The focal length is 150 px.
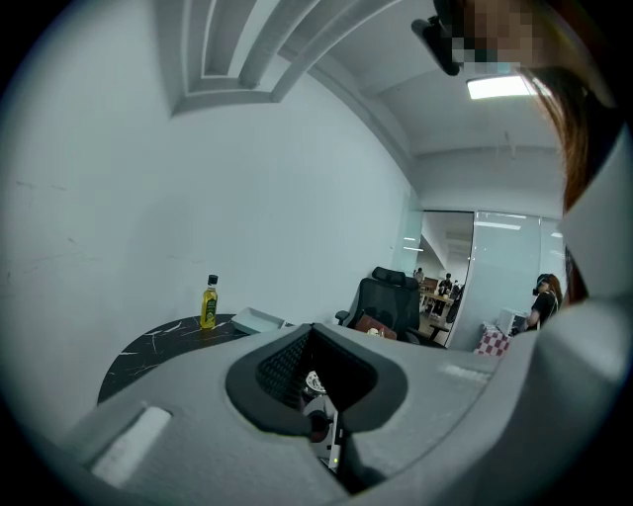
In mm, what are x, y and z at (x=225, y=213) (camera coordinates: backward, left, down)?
(-731, 483, -203)

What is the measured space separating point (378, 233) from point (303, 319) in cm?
120.3

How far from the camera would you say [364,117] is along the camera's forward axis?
146.1cm

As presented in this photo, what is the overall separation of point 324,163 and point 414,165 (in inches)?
99.89

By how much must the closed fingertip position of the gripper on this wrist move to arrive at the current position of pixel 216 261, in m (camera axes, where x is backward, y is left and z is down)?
(-0.626, 0.545, 0.003)

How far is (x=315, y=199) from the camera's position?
3.443 ft

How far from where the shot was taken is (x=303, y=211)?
1.009 metres

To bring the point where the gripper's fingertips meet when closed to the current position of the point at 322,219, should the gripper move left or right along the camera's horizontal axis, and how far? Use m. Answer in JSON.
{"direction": "right", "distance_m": 0.061}

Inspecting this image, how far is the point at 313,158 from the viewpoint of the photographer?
0.988 m

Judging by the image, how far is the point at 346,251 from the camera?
4.351 ft

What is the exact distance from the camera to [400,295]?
1.401 metres

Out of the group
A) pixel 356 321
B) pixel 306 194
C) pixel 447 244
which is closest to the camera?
pixel 306 194

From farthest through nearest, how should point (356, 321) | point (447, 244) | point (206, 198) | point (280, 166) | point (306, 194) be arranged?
1. point (447, 244)
2. point (356, 321)
3. point (306, 194)
4. point (280, 166)
5. point (206, 198)

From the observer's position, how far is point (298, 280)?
1.063m

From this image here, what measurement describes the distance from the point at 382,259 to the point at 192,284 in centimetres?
184.7

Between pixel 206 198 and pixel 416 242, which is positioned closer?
pixel 206 198

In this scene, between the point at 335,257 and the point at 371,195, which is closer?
the point at 335,257

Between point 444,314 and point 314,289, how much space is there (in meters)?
4.840

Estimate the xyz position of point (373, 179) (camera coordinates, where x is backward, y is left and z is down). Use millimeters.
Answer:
(-1438, -633, -767)

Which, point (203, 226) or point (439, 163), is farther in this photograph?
point (439, 163)

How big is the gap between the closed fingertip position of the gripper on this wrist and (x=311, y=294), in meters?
1.084

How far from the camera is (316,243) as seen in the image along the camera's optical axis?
111.5cm

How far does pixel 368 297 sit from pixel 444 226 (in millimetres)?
4011

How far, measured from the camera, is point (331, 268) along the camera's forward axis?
124.6 cm

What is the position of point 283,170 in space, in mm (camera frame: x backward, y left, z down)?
(-880, 195, -519)

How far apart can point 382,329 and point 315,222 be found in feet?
3.496

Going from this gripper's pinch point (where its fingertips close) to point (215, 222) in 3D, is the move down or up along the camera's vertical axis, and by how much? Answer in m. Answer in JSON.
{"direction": "up", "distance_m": 0.205}
